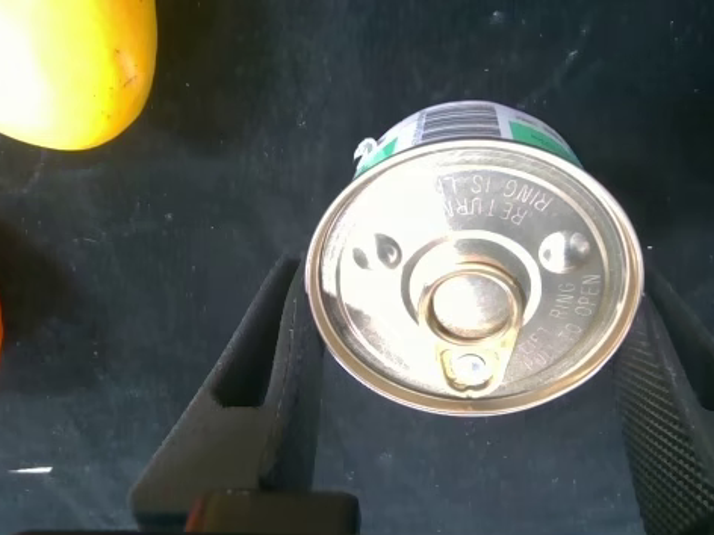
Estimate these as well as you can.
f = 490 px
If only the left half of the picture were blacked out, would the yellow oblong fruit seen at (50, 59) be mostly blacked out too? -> Yes
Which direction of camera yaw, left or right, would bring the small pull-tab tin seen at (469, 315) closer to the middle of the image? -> Right
